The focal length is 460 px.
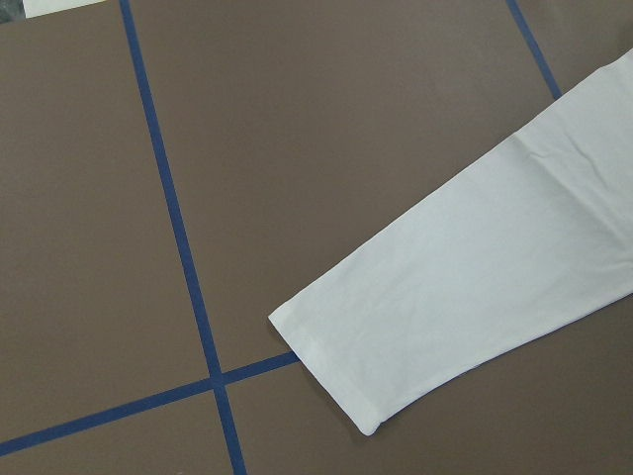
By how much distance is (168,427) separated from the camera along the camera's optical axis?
0.374 meters

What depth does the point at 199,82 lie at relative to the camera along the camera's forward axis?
0.454m

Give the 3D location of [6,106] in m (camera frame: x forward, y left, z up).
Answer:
(0.437, 0.296, 0.128)

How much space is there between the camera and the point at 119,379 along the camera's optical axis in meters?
0.381

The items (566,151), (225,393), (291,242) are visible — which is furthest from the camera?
(566,151)

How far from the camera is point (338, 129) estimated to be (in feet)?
1.474

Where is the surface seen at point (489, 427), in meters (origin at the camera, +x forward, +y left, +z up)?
(0.387, -0.145, -0.158)

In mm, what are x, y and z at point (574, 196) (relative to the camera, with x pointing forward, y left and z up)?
(444, -248, 42)

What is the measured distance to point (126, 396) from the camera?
378mm

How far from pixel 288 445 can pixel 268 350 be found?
3.05 inches

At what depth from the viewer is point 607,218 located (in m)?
0.440

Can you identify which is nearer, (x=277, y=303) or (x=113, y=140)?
(x=277, y=303)

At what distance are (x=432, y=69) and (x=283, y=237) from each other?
23.4 cm

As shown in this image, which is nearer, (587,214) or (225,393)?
(225,393)

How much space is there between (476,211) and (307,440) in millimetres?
256

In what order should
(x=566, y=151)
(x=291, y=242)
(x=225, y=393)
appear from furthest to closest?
1. (x=566, y=151)
2. (x=291, y=242)
3. (x=225, y=393)

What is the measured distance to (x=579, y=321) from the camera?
41.5cm

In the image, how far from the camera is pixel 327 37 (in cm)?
47.5

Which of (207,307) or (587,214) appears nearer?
(207,307)

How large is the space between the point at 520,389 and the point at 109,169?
41.7 cm

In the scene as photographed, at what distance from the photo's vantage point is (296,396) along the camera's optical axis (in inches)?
15.19

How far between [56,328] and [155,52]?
277mm

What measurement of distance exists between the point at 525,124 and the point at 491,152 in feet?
0.169
